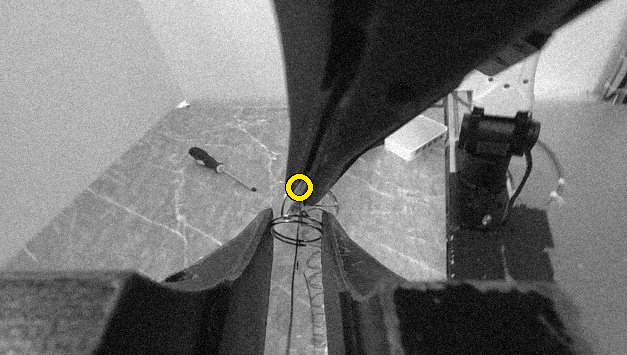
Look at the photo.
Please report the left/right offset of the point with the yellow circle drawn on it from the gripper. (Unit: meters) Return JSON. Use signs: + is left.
{"left_m": -0.001}
